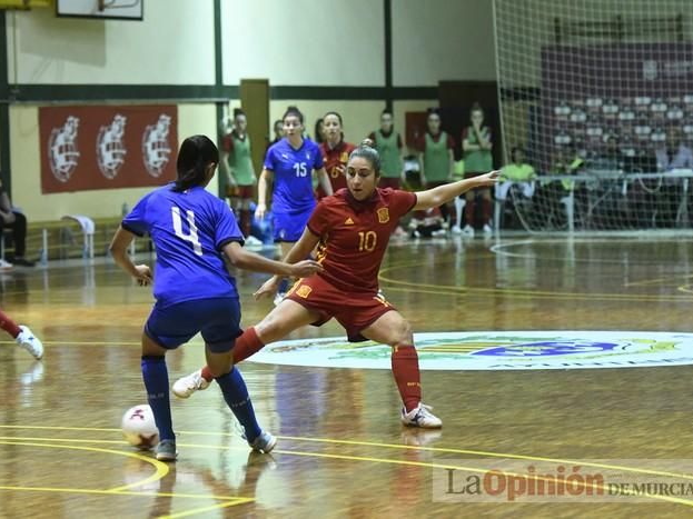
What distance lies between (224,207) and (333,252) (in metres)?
1.48

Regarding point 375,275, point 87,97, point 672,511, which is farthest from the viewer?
point 87,97

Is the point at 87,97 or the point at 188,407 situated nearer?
the point at 188,407

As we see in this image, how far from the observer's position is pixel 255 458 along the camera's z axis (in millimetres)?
8238

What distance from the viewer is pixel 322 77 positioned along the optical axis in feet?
101

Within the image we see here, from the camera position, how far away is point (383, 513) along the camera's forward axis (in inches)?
269

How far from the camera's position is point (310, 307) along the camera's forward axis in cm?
935

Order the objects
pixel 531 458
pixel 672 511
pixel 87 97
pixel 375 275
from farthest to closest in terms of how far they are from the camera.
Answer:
pixel 87 97, pixel 375 275, pixel 531 458, pixel 672 511

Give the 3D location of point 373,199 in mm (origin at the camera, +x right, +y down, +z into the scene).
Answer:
(165, -371, 9424)

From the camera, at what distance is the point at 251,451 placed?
8.43 metres

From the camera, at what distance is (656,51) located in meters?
30.1

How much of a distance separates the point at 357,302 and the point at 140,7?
17924 mm

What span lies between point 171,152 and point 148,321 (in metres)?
20.0

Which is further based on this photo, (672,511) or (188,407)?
(188,407)

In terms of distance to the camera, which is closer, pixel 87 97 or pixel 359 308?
pixel 359 308

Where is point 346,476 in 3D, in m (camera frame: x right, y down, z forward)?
(0.00, 1.10, 7.70)

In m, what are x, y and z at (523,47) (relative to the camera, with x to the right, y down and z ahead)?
(3.71, -4.46, 32.00)

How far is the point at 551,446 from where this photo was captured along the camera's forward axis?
8.39 metres

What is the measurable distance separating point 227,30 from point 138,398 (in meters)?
19.0

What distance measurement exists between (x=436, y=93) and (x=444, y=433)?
82.5ft

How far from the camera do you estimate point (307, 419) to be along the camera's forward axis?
947cm

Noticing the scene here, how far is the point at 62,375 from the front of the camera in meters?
11.8

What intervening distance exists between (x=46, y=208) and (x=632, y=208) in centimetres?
1124
